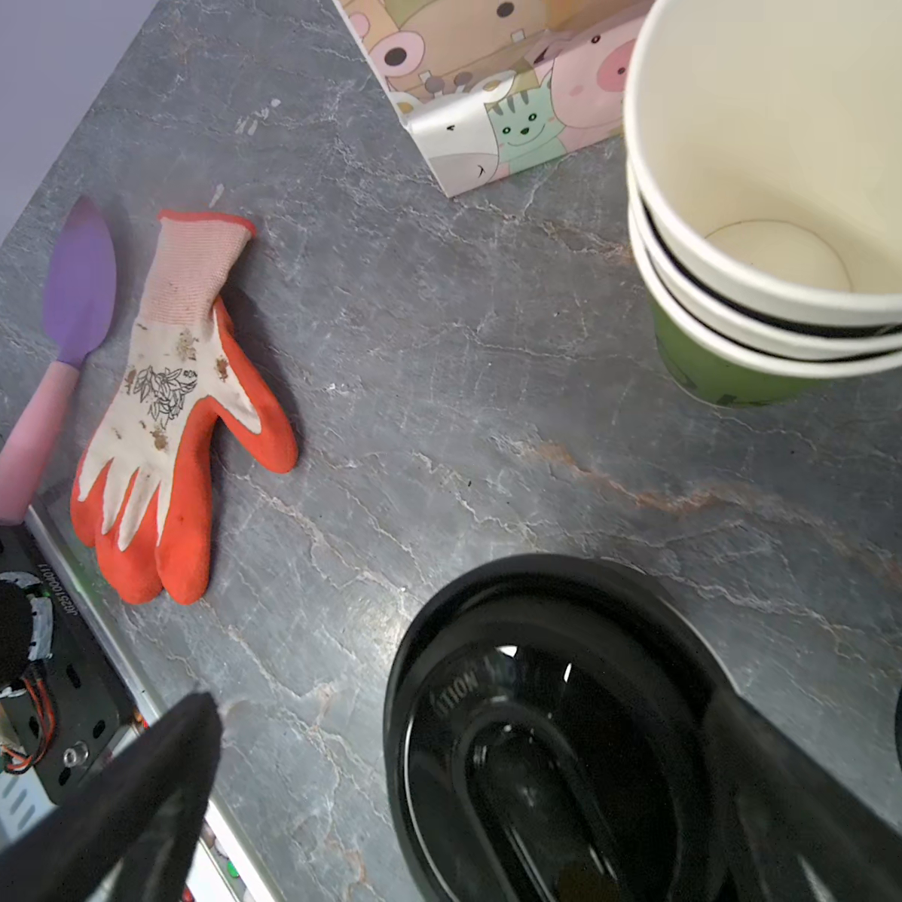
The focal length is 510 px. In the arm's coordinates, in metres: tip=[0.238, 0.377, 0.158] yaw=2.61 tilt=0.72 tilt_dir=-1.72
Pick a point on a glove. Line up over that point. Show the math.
Glove: pixel (192, 382)
Spot straight below the gripper: (556, 621)
Offset right in the image ≈ -0.201 m
Offset up in the image ≈ 0.116 m
Image right, in the arm's axes = (cos(yaw), sin(yaw)) = (cos(2.61), sin(2.61)) = (-0.862, 0.507)
Image up, in the arm's axes = (-sin(yaw), cos(yaw)) = (-0.507, -0.862)
Move = offset right × image right + offset up × image up = -0.201 × (-0.862, 0.507) + 0.116 × (-0.507, -0.862) = (0.114, -0.202) m
Target = tip + move = (0.238, 0.377) + (0.114, -0.202) = (0.352, 0.175) m
Length of the move = √(0.114² + (-0.202)²) = 0.232 m
Lined up already (within 0.02 m)? 0.232 ≥ 0.02, so no
